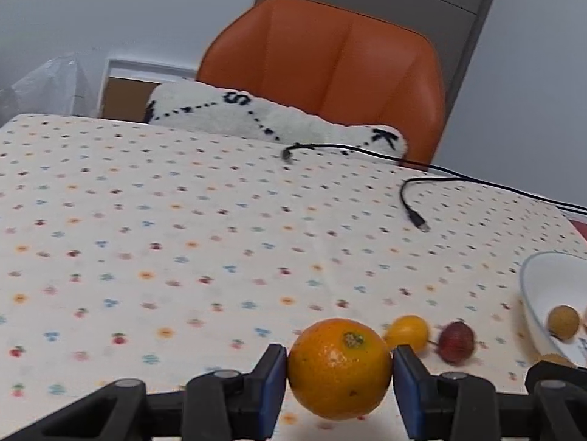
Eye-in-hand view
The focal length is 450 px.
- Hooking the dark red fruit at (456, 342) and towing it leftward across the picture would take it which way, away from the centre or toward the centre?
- Toward the centre.
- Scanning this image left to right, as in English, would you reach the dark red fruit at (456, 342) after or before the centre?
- After.
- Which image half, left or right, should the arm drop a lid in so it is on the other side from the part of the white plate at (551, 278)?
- Left.
